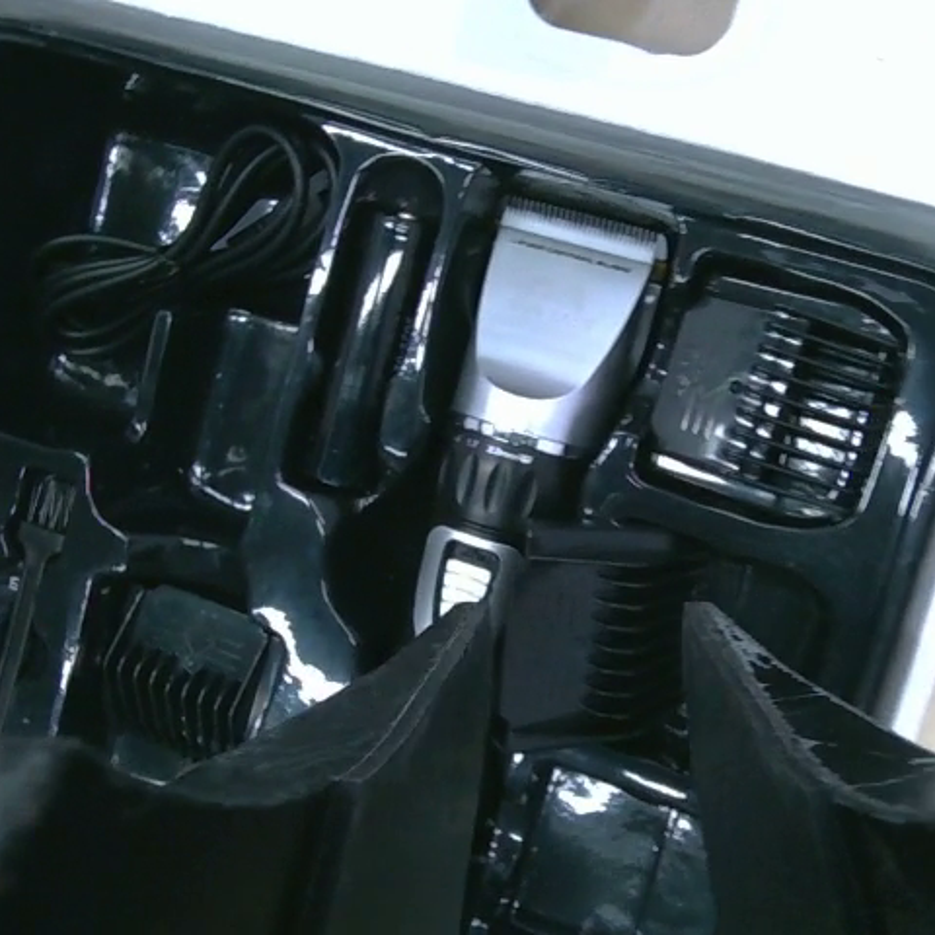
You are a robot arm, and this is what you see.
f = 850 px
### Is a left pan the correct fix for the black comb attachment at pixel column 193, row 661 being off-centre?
yes

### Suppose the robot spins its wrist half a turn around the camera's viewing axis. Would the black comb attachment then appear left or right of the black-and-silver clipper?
right

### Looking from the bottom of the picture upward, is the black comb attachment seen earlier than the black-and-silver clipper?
yes

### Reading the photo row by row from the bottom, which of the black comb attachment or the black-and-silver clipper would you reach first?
the black comb attachment

